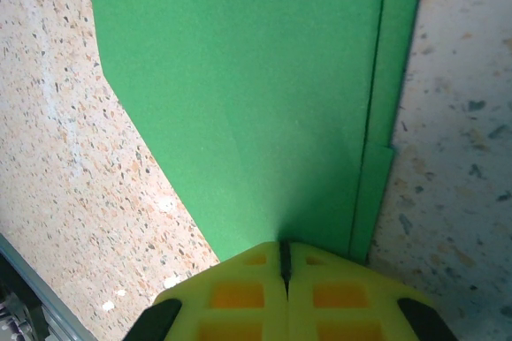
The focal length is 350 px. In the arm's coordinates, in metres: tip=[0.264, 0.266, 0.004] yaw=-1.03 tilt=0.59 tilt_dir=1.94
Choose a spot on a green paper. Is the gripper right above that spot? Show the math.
Green paper: at (236, 22)
Spot straight below the gripper: (291, 258)
Error right in the image ≈ -0.012 m
Error up in the image ≈ 0.061 m
Image right, in the arm's axes = (cos(yaw), sin(yaw)) = (cos(-1.03), sin(-1.03)) = (0.515, -0.857)
Image up, in the arm's axes = (-sin(yaw), cos(yaw)) = (0.857, 0.515)
Move = error right * image right + error up * image up = -0.012 * (0.515, -0.857) + 0.061 * (0.857, 0.515) = (0.046, 0.042) m
Goal = tip + move = (0.264, 0.266) + (0.046, 0.042) = (0.310, 0.308) m
Length of the move = sqrt(0.046^2 + 0.042^2) = 0.062 m
Lined up (within 0.02 m)? 0.062 >= 0.02, so no
